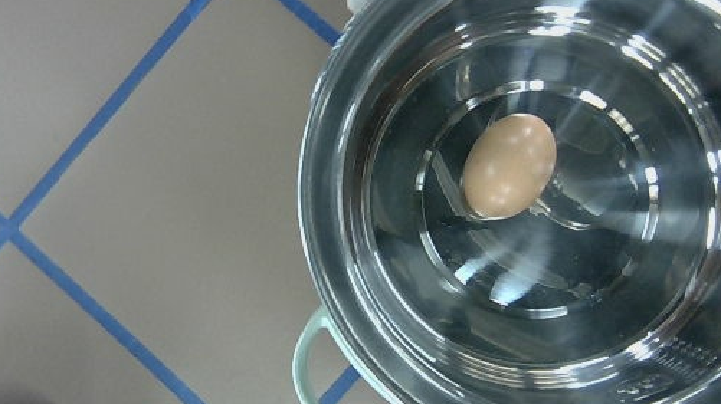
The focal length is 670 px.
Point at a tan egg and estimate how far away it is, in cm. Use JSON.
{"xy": [510, 163], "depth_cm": 34.4}
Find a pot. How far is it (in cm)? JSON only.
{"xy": [612, 312], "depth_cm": 36.4}
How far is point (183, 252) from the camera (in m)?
0.44
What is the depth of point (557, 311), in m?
0.38
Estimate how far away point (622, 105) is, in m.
0.37
